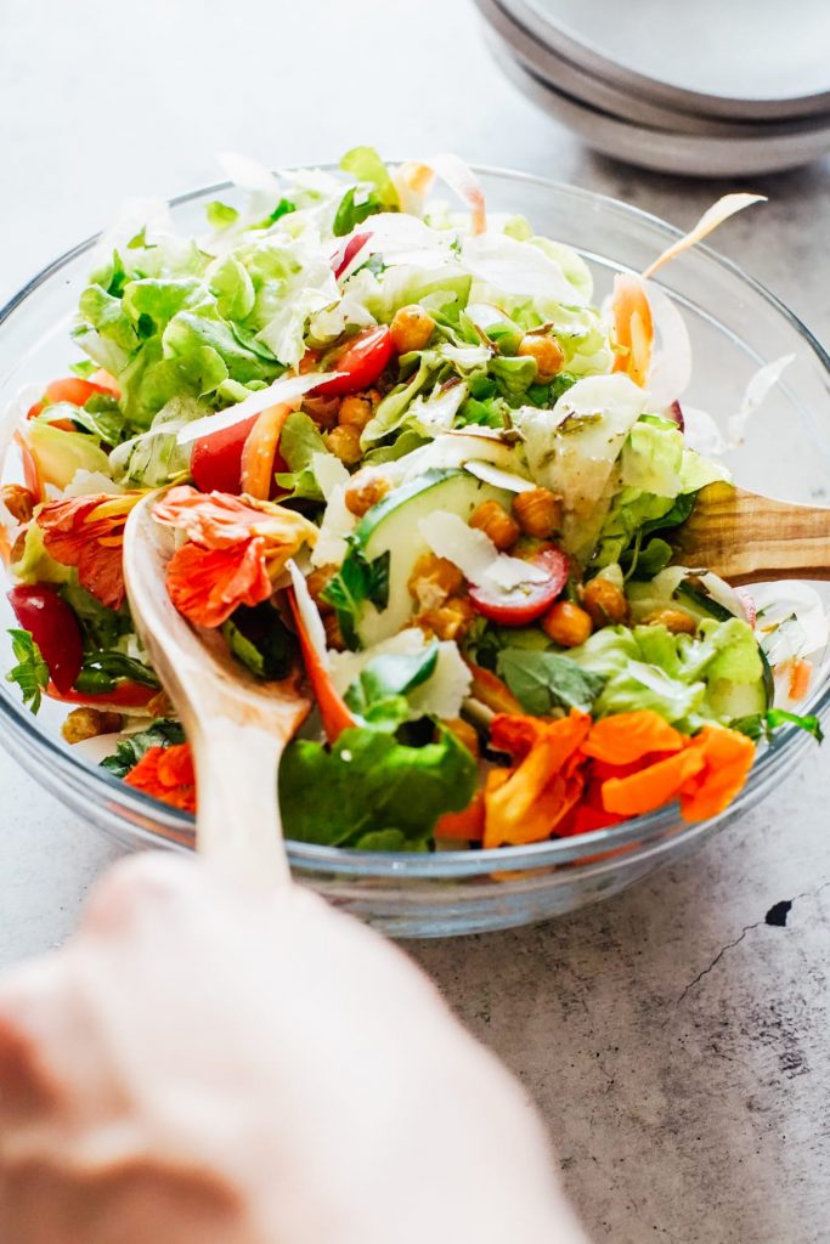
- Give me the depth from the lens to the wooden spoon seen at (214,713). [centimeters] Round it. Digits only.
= 51
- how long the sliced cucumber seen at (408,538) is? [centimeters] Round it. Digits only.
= 6
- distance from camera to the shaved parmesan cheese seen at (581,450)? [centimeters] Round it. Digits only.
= 56
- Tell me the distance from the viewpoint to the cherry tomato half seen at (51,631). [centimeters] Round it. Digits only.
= 60
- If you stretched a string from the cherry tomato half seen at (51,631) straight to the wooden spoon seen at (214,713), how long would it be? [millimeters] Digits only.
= 111
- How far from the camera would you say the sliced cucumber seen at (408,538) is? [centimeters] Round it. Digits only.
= 55
